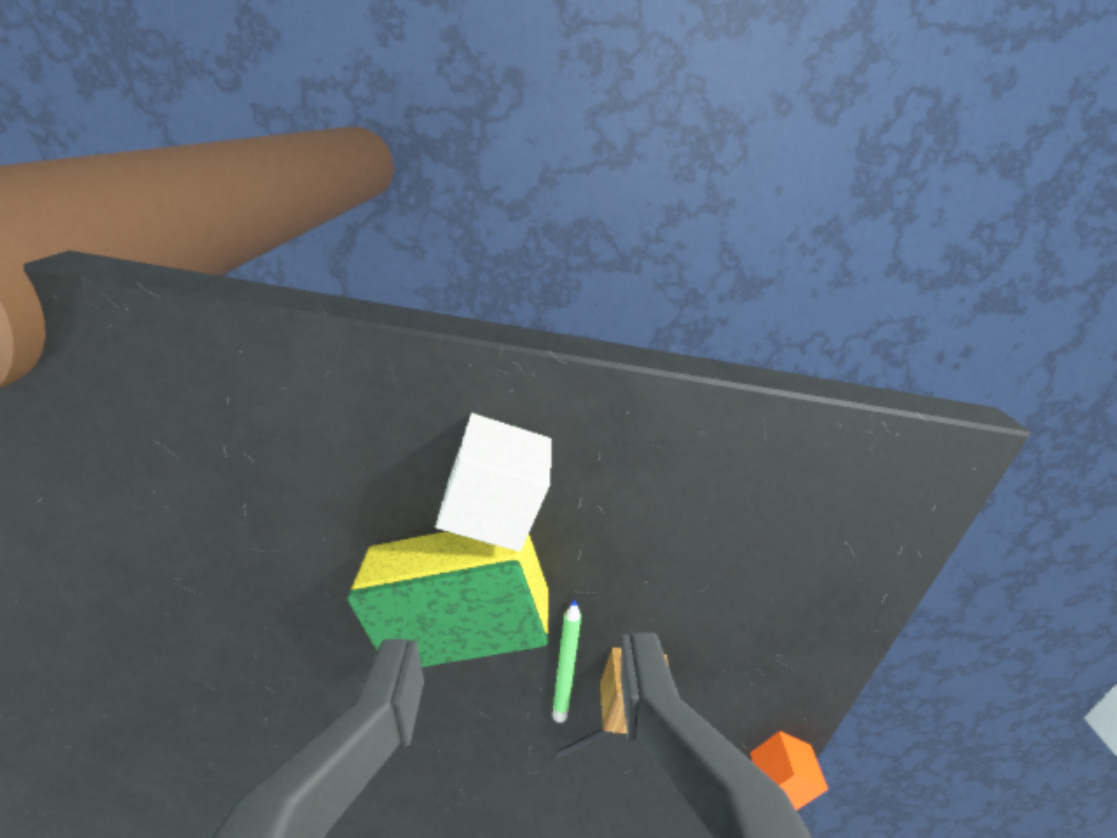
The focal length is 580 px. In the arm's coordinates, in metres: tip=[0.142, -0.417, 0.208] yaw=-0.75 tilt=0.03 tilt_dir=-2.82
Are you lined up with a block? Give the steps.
Block: pixel (496, 484)
Where the gripper would land: (538, 391)
Error right in the image ~ -0.019 m
Error up in the image ~ -0.024 m
Image right, in the arm's axes = (cos(yaw), sin(yaw)) = (cos(-0.75), sin(-0.75)) = (0.732, -0.682)
Image up, in the arm's axes = (-sin(yaw), cos(yaw)) = (0.682, 0.732)
Move = error right * image right + error up * image up = -0.019 * (0.732, -0.682) + (-0.024) * (0.682, 0.732) = (-0.030, -0.005) m
New position = tip + move = (0.142, -0.417) + (-0.030, -0.005) = (0.112, -0.422) m
Length of the move = sqrt((-0.030)**2 + (-0.005)**2) = 0.030 m
Lined up (within 0.02 m)? 0.030 >= 0.02, so no
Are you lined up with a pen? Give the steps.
Pen: pixel (566, 662)
Where the gripper would land: (538, 391)
Error right in the image ~ 0.011 m
Error up in the image ~ -0.174 m
Image right, in the arm's axes = (cos(yaw), sin(yaw)) = (cos(-0.75), sin(-0.75)) = (0.732, -0.682)
Image up, in the arm's axes = (-sin(yaw), cos(yaw)) = (0.682, 0.732)
Move = error right * image right + error up * image up = 0.011 * (0.732, -0.682) + (-0.174) * (0.682, 0.732) = (-0.111, -0.135) m
New position = tip + move = (0.142, -0.417) + (-0.111, -0.135) = (0.031, -0.552) m
Length of the move = sqrt((-0.111)**2 + (-0.135)**2) = 0.175 m
Lined up (within 0.02 m)? 0.175 >= 0.02, so no
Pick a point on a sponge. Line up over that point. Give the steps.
Sponge: pixel (452, 597)
Where the gripper would land: (538, 391)
Error right in the image ~ -0.044 m
Error up in the image ~ -0.092 m
Image right, in the arm's axes = (cos(yaw), sin(yaw)) = (cos(-0.75), sin(-0.75)) = (0.732, -0.682)
Image up, in the arm's axes = (-sin(yaw), cos(yaw)) = (0.682, 0.732)
Move = error right * image right + error up * image up = -0.044 * (0.732, -0.682) + (-0.092) * (0.682, 0.732) = (-0.095, -0.037) m
New position = tip + move = (0.142, -0.417) + (-0.095, -0.037) = (0.047, -0.454) m
Length of the move = sqrt((-0.095)**2 + (-0.037)**2) = 0.102 m
Lined up already (within 0.02 m)? 0.102 >= 0.02, so no
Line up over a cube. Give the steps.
Cube: pixel (791, 767)
Where the gripper would land: (538, 391)
Error right in the image ~ 0.154 m
Error up in the image ~ -0.258 m
Image right, in the arm's axes = (cos(yaw), sin(yaw)) = (cos(-0.75), sin(-0.75)) = (0.732, -0.682)
Image up, in the arm's axes = (-sin(yaw), cos(yaw)) = (0.682, 0.732)
Move = error right * image right + error up * image up = 0.154 * (0.732, -0.682) + (-0.258) * (0.682, 0.732) = (-0.063, -0.294) m
New position = tip + move = (0.142, -0.417) + (-0.063, -0.294) = (0.079, -0.711) m
Length of the move = sqrt((-0.063)**2 + (-0.294)**2) = 0.301 m
Lined up already (within 0.02 m)? 0.301 >= 0.02, so no
